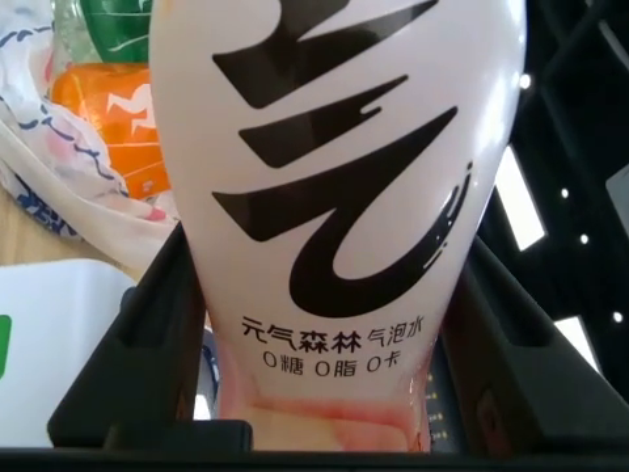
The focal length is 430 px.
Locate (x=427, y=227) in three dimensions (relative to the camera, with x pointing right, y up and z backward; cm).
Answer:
(1.9, 0.1, -7.4)

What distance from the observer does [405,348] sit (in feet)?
0.293

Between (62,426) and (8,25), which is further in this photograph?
(8,25)

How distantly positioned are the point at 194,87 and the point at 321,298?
41 mm

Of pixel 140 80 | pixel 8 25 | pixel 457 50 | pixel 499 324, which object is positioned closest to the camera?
pixel 457 50

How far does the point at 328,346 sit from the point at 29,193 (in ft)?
0.552

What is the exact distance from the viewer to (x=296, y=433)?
0.098m

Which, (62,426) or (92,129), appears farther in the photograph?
(92,129)

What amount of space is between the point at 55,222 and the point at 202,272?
15.6 cm

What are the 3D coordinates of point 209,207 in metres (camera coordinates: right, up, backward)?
(-0.018, 0.005, -0.073)

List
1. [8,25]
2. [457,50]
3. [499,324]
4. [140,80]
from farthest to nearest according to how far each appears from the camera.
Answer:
[140,80] > [8,25] > [499,324] > [457,50]

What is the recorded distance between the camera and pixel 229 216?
0.237ft

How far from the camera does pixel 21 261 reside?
180 mm

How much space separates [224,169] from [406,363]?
5.6cm

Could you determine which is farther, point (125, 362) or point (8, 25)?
point (8, 25)

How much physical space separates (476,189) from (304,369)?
0.156 feet

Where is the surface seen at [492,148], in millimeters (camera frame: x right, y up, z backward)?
(29, 14, -71)

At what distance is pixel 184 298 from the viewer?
8.9 cm

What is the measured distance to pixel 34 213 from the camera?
19.0cm

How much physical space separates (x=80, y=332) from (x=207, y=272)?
0.064m

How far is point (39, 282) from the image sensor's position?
12.5 cm

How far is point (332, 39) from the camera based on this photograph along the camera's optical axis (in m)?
0.056

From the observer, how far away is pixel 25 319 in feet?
0.391
